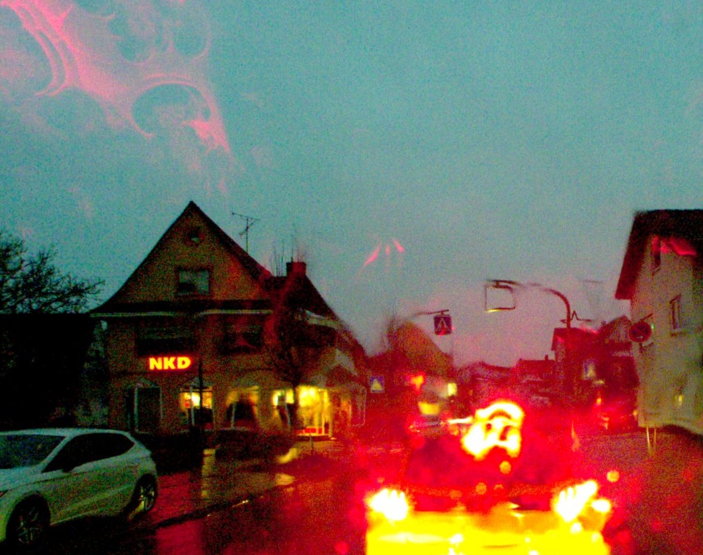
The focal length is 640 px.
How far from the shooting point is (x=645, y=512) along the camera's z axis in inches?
307

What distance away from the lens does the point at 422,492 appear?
4243 millimetres

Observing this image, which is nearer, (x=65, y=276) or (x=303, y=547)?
(x=303, y=547)

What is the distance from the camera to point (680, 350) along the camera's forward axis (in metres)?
20.8

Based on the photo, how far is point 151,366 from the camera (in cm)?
3683

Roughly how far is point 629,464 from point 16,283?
17.1 metres

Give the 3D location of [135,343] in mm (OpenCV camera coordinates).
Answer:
(-11054, 3648, 37415)

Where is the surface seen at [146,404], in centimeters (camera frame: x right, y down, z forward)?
(-1040, 674, 3619)

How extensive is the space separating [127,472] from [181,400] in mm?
27440

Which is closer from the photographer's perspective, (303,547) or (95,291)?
(303,547)

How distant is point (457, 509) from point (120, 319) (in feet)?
118

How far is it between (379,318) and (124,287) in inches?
610

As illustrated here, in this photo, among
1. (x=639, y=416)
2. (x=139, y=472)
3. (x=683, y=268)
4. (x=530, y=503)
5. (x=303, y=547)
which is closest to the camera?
(x=530, y=503)

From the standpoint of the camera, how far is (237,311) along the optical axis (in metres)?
36.5

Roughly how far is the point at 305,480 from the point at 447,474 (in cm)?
1240

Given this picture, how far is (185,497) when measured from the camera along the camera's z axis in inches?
513

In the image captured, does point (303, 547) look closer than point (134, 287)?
Yes

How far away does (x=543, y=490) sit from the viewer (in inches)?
159

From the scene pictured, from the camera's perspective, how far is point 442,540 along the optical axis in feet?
13.4

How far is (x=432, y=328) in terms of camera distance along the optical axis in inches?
1140

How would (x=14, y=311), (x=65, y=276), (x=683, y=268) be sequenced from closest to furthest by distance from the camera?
(x=14, y=311) < (x=65, y=276) < (x=683, y=268)

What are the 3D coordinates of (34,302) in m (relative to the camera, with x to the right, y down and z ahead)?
(-7.16, 0.75, 17.22)

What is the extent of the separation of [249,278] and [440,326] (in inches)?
507
